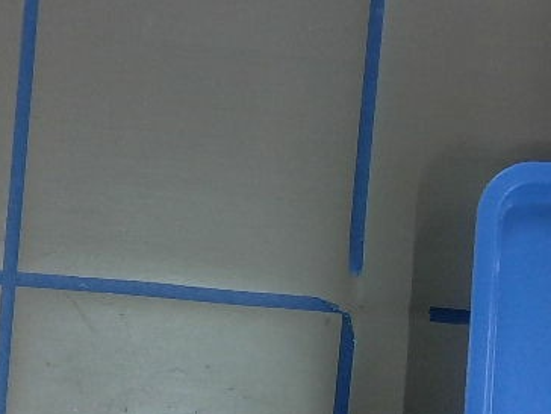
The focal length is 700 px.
(1) What's the distance to pixel x=423, y=6 from the camera position? Roughly is fine. Say it as you would aloud.
Solution: fifty centimetres
(2) I'm wondering how far pixel x=268, y=72 is from pixel x=423, y=6. Roughly is fine. Say it as you would aloud.
Solution: twelve centimetres
(3) How far does pixel x=457, y=18 sit from pixel x=37, y=288? Roughly is fine. Say it as you would aloud.
Solution: thirty-five centimetres
(4) Let me check the distance from pixel x=515, y=52 to pixel x=491, y=75. Roughly is fine. Say it as you would aloud.
Solution: two centimetres
(5) Check whether the distance from the camera to pixel x=442, y=219 is below 80 centimetres. Reply YES or NO.
Solution: YES
(6) How far is pixel x=457, y=18 from where the picture was taken? Roughly is fine. Say it as you would aloud.
Solution: fifty centimetres
(7) Along the viewing direction, how far away is pixel x=37, y=288? Roughly is fine. Say it as you would aloud.
Solution: fifty centimetres
(8) Tell me how far into the scene pixel x=491, y=75 sits, measured from the camera. Roughly is fine. Say it as you would aloud.
Solution: fifty centimetres
